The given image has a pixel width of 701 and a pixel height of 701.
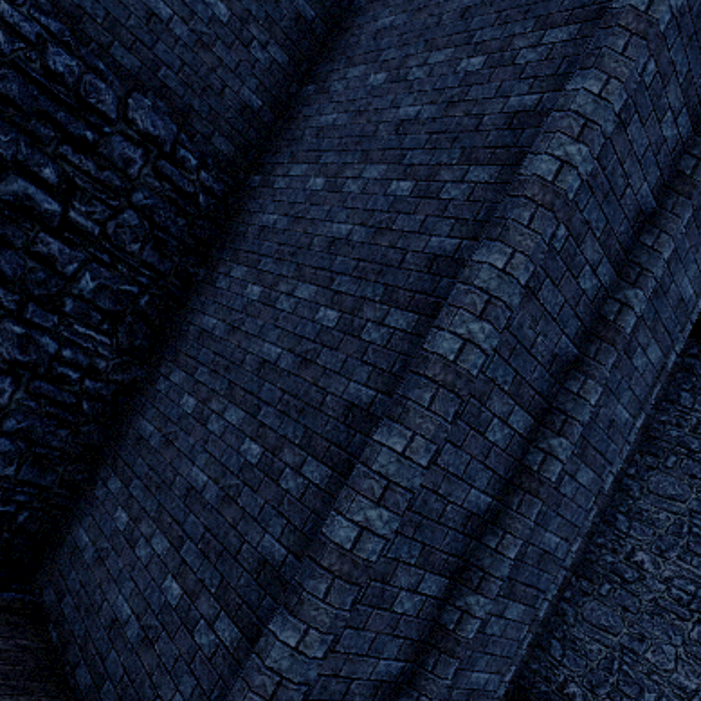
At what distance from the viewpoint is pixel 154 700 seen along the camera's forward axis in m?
4.83

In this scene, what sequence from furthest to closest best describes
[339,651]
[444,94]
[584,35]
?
1. [444,94]
2. [584,35]
3. [339,651]

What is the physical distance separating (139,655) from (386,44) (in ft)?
24.3

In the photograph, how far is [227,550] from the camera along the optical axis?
16.7 feet

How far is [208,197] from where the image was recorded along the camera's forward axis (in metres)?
7.89

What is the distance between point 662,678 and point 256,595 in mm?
11304

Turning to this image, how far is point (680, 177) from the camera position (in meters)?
5.22

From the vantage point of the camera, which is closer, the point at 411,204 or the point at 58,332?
the point at 411,204

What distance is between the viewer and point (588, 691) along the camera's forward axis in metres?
12.4

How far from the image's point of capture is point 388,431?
13.3 feet

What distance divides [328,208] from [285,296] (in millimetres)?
1136

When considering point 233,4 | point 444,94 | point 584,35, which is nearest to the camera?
point 584,35

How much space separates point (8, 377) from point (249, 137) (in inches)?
175

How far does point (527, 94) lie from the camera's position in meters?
5.32

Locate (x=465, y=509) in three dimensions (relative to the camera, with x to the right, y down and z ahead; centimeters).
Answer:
(92, 127, 450)

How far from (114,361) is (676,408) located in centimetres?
1296

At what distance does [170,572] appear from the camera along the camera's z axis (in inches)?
216

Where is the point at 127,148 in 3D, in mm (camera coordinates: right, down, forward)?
(-2635, -2361, 7038)

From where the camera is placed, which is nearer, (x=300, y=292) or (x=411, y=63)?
(x=300, y=292)

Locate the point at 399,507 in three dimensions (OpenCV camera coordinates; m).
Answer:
(0.34, 1.11, 3.98)

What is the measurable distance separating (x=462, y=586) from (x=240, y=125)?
6.62 m

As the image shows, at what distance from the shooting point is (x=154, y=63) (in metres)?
7.35

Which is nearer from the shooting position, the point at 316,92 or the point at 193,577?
the point at 193,577
